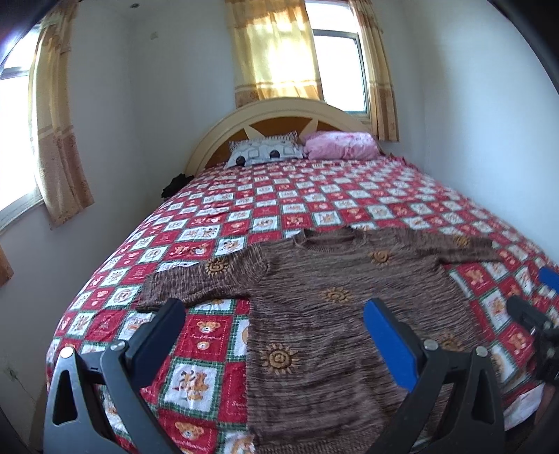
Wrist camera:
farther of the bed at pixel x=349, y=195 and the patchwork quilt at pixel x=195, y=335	bed
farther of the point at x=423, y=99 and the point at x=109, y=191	point at x=423, y=99
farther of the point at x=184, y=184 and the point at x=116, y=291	point at x=184, y=184
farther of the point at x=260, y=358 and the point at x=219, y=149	point at x=219, y=149
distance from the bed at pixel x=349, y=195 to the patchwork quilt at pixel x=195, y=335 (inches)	26.7
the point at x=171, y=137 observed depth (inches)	63.5
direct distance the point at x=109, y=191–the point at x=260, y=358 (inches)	61.3
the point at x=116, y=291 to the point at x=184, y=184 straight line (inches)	57.1
